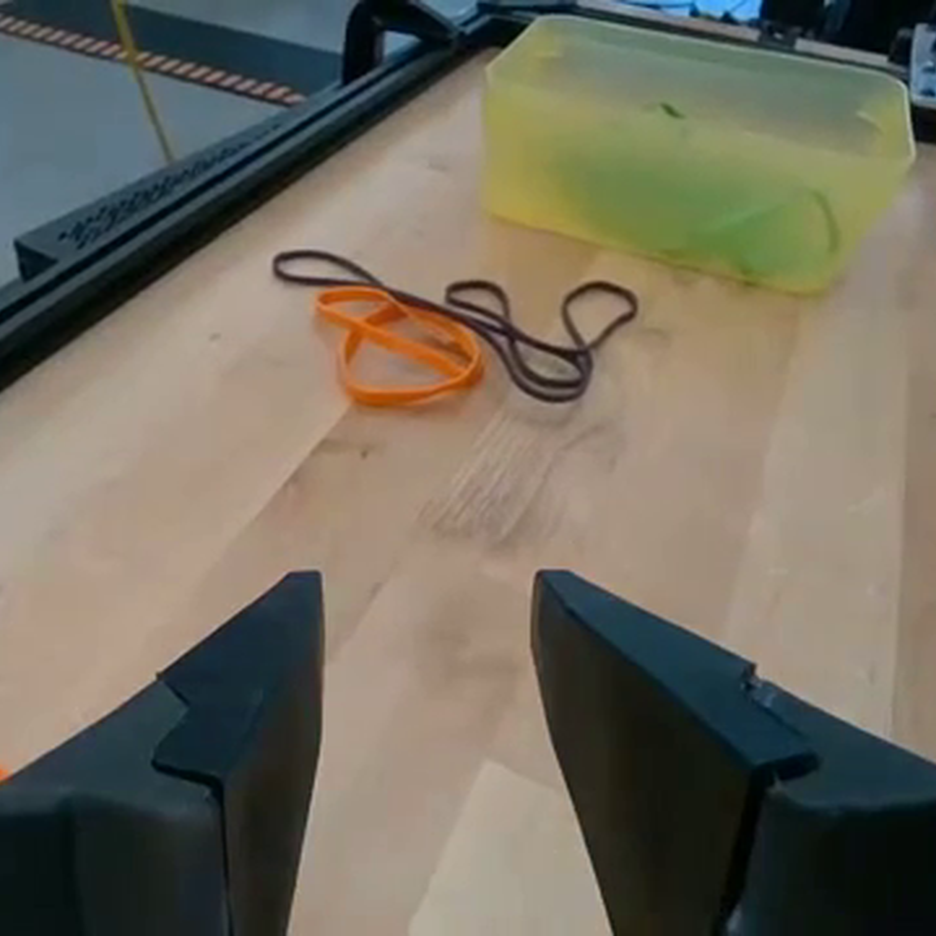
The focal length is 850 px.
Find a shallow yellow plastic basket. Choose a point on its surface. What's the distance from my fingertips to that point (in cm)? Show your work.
Where the fingertips would meet: pixel (430, 623), depth ≈ 11.0 cm
Shallow yellow plastic basket: pixel (705, 154), depth ≈ 36.5 cm
Ahead = object depth − fingertip depth = 36.5 − 11.0 = 25.5 cm
Right of the fingertips ≈ 14.4 cm
Down from the fingertips ≈ -15.9 cm
Straight-line distance = √(ahead² + right² + down²) = √(25.5² + 14.4² + (-15.9)²) = 33.3 cm
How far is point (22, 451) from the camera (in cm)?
28.4
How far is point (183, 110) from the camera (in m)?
2.578
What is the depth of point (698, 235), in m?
0.389
